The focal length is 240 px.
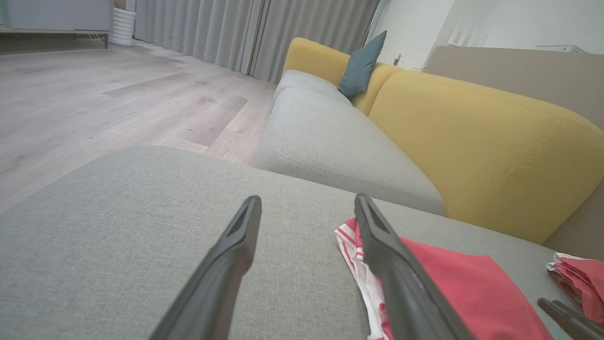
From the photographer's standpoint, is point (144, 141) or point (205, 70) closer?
point (144, 141)

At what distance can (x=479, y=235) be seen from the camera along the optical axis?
1.501ft

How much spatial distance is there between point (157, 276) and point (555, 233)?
1020 mm

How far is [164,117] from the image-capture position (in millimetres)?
1374

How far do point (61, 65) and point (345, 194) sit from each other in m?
2.194

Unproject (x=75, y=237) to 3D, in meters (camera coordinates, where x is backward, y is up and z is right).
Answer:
(-0.213, -0.062, -0.210)

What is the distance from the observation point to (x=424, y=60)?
1725 millimetres

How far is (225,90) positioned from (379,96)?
59.48 inches

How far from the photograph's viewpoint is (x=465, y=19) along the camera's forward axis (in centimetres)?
158.4

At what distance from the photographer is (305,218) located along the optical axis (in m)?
0.328

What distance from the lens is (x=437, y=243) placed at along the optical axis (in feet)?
1.201

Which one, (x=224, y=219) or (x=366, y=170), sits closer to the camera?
(x=224, y=219)

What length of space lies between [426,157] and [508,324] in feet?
2.465

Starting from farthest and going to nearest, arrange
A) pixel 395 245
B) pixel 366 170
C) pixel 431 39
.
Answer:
1. pixel 431 39
2. pixel 366 170
3. pixel 395 245

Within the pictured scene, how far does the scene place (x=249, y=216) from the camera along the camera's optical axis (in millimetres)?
90

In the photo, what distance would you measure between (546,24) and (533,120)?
106.6 centimetres

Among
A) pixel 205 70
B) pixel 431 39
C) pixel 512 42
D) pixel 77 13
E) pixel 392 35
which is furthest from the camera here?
pixel 205 70

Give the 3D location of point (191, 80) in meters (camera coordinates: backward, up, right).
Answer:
(-2.300, 0.848, -1.039)

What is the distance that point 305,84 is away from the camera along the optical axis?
177.9 centimetres

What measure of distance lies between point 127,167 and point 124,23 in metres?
3.180

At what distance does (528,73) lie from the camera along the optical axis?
0.932 metres

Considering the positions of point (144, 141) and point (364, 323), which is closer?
point (364, 323)

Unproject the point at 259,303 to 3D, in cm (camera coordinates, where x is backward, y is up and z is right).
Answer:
(-20.2, -11.7, -3.7)
